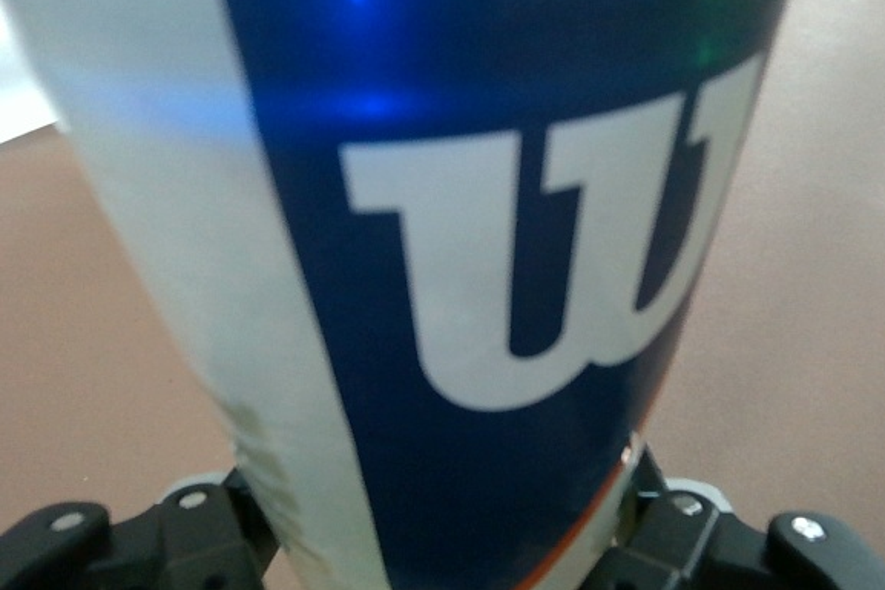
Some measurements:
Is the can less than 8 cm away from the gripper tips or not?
No.
